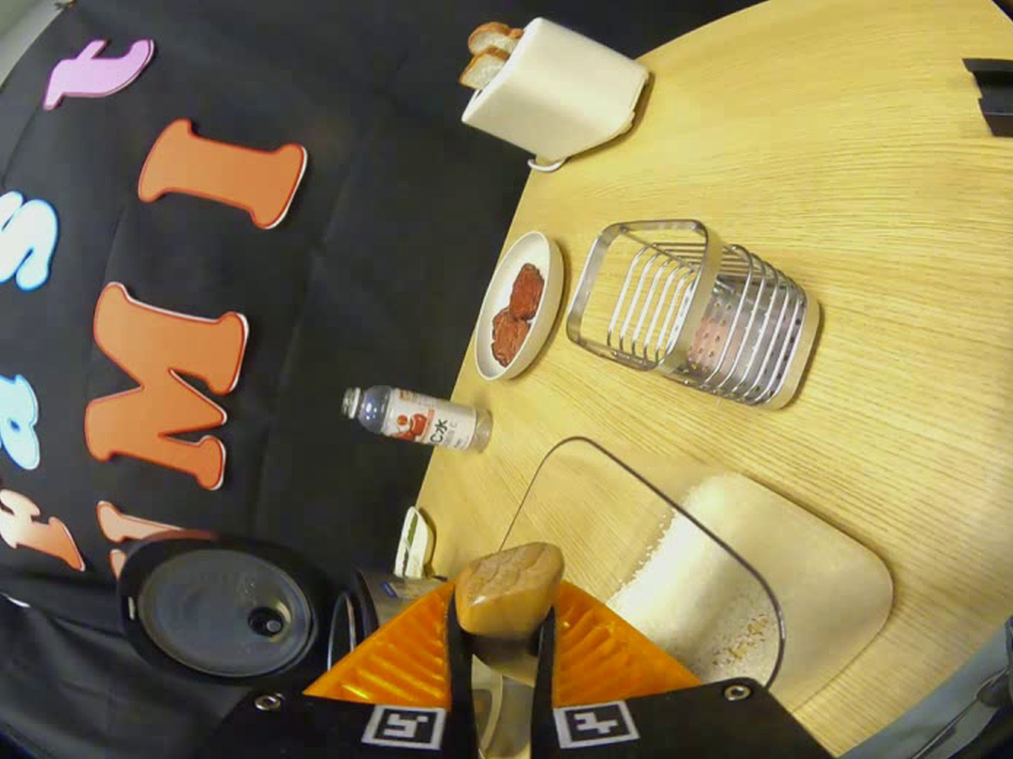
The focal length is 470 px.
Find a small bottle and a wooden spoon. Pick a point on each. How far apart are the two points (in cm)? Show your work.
Small bottle: pixel (418, 415), depth ≈ 52.3 cm
Wooden spoon: pixel (508, 588), depth ≈ 10.4 cm
Offset across the image ≈ 9.1 cm
Depth offset = 52.3 - 10.4 = 41.9 cm
Straight-line distance = √(offset across the image² + depth offset²) = √(9.1² + 41.9²) = 42.9 cm
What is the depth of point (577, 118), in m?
0.396
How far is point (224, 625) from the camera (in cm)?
34.7
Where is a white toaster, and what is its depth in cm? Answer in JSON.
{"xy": [555, 92], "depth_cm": 36.3}
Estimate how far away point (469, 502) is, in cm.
59.2
